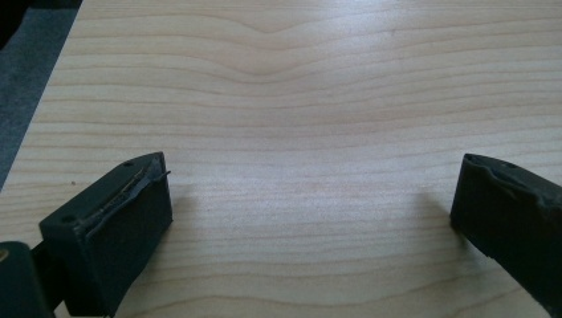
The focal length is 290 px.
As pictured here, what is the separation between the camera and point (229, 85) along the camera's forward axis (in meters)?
0.159

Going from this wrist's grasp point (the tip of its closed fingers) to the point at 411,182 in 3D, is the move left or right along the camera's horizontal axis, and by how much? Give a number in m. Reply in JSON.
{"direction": "right", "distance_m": 0.050}

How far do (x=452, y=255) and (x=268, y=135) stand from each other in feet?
0.315

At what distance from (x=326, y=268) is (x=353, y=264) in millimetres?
11

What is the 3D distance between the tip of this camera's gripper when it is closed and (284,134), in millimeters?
38

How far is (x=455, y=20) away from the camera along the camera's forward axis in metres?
0.182

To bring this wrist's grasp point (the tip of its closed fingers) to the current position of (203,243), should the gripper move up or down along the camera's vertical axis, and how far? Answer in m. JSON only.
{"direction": "down", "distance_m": 0.029}

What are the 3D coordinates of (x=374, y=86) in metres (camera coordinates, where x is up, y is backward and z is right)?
(0.040, -0.158, 0.052)

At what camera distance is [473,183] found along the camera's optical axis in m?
0.084

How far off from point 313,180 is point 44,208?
0.403 ft

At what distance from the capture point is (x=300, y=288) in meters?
0.112

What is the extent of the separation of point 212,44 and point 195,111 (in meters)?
0.050

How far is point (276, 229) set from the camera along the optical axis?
0.123 m

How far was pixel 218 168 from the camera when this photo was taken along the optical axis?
13.6cm

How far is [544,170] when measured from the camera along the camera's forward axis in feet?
0.441

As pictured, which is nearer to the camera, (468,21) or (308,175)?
(308,175)

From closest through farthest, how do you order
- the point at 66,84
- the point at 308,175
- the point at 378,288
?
the point at 378,288 → the point at 308,175 → the point at 66,84

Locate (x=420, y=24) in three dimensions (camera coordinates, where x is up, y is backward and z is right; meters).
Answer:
(0.085, -0.180, 0.089)

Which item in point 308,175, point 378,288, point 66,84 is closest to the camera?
point 378,288

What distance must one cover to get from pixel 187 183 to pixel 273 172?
1.59 inches

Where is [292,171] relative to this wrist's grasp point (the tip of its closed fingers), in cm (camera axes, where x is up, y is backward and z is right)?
(0.0, -2.3, -0.5)

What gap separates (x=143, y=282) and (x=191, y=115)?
8.1 cm

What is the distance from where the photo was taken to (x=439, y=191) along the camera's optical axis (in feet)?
0.426

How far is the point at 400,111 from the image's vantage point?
15.0cm

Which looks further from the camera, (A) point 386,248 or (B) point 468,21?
(B) point 468,21

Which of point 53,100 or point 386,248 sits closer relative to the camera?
point 386,248

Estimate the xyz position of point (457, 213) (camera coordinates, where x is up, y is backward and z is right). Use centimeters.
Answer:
(-1.8, -9.3, 5.8)
